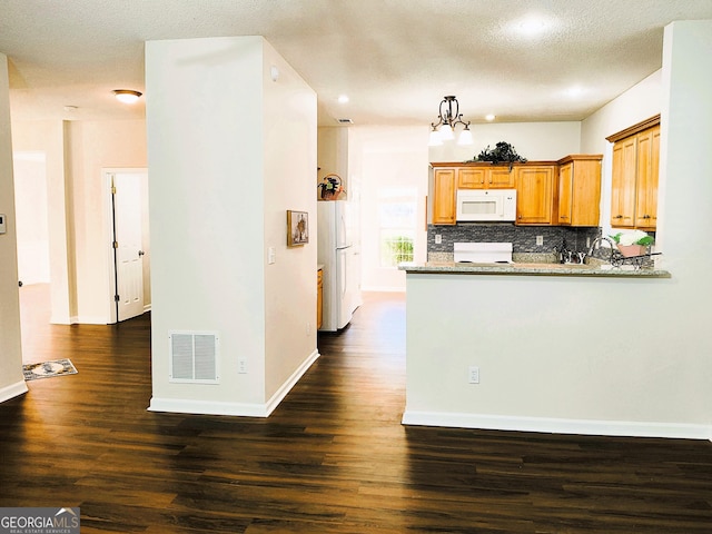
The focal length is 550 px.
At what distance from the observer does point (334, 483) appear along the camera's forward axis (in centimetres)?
295

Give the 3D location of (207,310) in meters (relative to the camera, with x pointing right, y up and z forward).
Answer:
(-1.09, -0.32, 4.04)

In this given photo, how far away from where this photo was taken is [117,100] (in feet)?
19.6

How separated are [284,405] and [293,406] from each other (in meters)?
0.08

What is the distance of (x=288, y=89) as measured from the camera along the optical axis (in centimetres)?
448

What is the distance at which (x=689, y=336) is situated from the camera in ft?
11.8

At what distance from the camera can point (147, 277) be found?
8375mm

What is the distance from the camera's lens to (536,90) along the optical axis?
5.41 m

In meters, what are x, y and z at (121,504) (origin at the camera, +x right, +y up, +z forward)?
(-1.16, -1.18, 2.71)

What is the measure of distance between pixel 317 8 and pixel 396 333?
4449 mm

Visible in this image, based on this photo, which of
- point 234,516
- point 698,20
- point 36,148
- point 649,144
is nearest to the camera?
point 234,516

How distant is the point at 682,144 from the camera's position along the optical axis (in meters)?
3.56

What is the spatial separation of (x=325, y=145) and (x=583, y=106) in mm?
3299

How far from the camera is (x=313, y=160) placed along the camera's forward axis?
17.8 ft

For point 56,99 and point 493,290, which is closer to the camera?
point 493,290

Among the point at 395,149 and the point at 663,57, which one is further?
the point at 395,149

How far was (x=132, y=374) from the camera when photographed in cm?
505

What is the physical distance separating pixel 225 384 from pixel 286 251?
1.18 metres

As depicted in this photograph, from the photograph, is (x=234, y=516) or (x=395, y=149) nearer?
(x=234, y=516)

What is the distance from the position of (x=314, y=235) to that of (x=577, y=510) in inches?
145

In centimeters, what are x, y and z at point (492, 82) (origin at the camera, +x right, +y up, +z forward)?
(127, 172, 511)

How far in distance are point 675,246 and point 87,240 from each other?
6891 mm

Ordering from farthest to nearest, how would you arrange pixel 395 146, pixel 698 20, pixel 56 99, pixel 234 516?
pixel 395 146 → pixel 56 99 → pixel 698 20 → pixel 234 516
